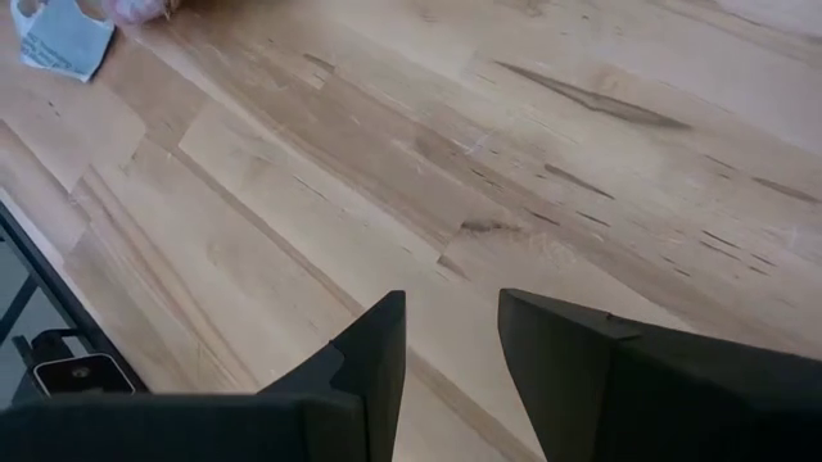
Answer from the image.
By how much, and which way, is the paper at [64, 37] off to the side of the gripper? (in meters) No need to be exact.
left: 0.29
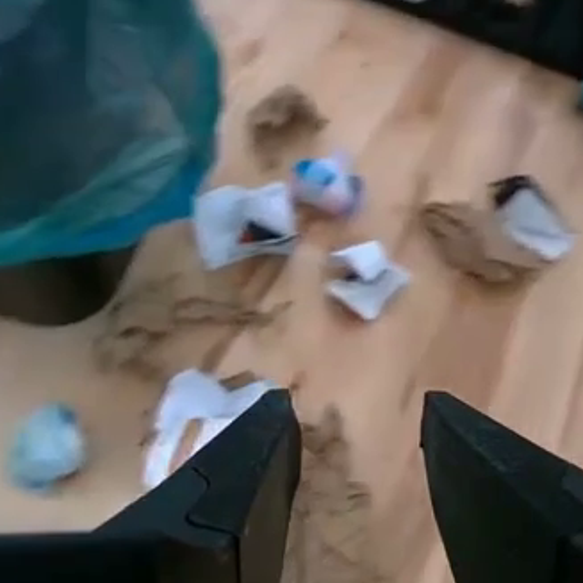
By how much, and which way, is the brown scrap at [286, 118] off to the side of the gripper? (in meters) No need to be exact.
left: 0.03
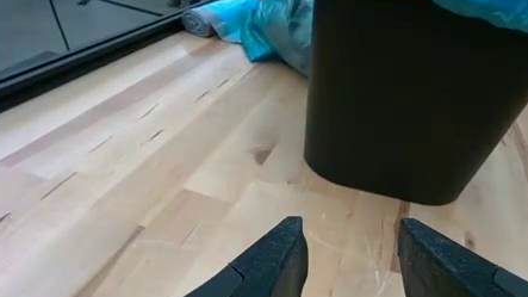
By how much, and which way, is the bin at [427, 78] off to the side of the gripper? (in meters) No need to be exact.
right: 0.06
